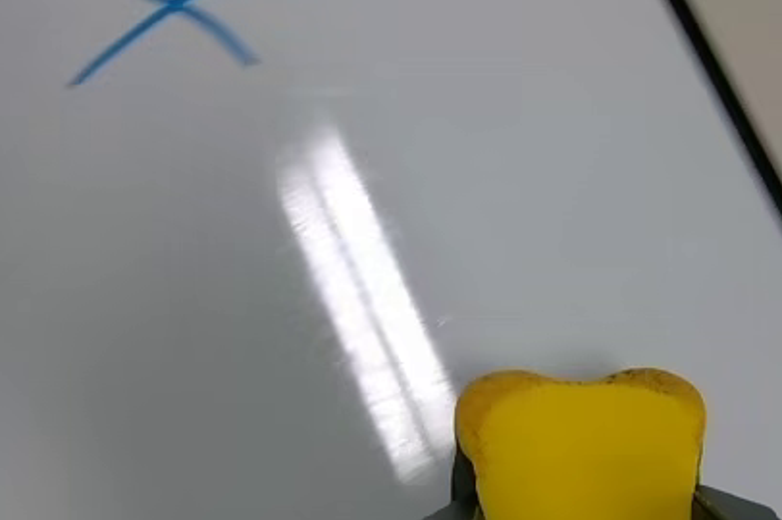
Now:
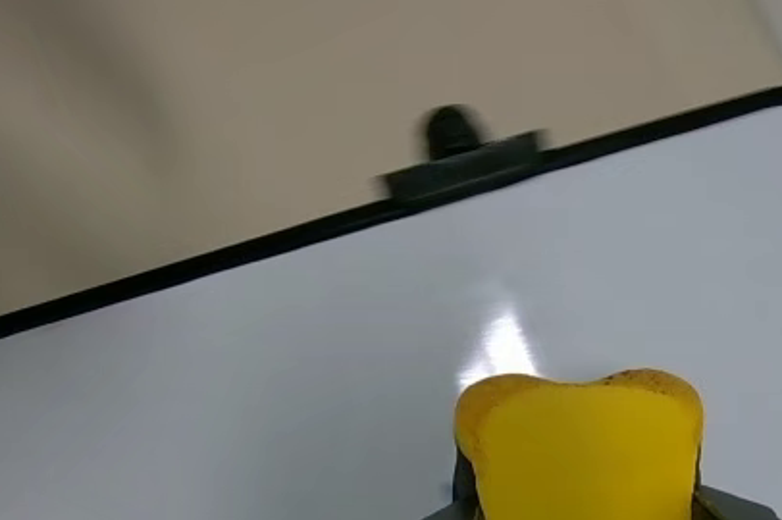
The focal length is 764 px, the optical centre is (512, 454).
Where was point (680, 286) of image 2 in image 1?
out of view
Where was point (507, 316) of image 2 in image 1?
out of view
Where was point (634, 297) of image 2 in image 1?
out of view
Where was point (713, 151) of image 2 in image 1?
out of view
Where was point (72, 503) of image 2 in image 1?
out of view
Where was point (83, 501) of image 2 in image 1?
out of view
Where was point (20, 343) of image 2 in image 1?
out of view
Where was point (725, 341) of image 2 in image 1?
out of view
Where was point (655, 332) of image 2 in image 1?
out of view
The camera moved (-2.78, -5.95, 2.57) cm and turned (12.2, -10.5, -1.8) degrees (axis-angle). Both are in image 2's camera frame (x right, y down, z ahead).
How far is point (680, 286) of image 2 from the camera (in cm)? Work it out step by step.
In image 1: out of view, so can't triangulate
Estimated depth ≈ 13.8 cm
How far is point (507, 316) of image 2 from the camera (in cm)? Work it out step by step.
In image 1: out of view, so can't triangulate
Estimated depth ≈ 13.6 cm
